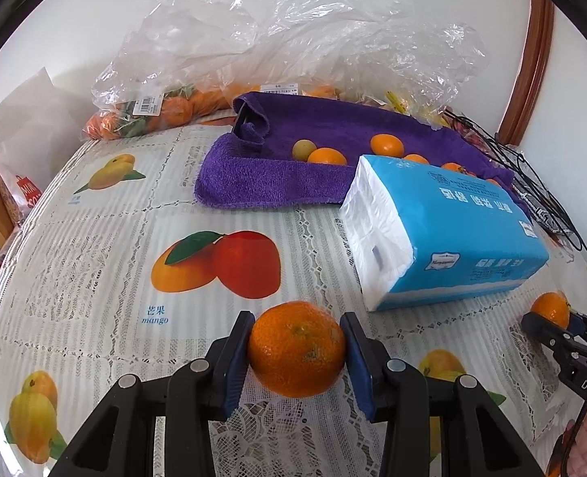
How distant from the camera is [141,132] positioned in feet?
0.881

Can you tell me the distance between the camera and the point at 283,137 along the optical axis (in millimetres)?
273

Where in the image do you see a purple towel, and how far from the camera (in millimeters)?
(261, 176), 166 millimeters

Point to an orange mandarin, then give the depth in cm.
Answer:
(297, 348), 8.6 cm

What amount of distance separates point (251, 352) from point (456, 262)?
4.06 inches

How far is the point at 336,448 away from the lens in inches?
3.20

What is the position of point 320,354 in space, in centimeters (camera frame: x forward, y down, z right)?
(8.6, 4.3, 1.0)

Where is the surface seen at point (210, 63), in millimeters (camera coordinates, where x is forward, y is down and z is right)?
(217, -196, -92)

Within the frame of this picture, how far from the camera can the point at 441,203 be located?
0.385 feet

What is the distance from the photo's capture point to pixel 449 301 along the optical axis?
145mm

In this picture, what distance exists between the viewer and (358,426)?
0.090 m

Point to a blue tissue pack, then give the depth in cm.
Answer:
(447, 233), 10.4 cm

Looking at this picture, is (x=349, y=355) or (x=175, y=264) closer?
(x=349, y=355)

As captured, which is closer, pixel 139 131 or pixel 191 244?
pixel 191 244

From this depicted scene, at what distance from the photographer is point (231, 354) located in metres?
0.080

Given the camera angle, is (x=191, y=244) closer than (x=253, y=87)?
Yes

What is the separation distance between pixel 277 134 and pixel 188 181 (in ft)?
0.409

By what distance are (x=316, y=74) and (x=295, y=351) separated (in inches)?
13.71

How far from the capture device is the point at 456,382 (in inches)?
2.38

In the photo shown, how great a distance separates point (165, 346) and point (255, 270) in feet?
0.227
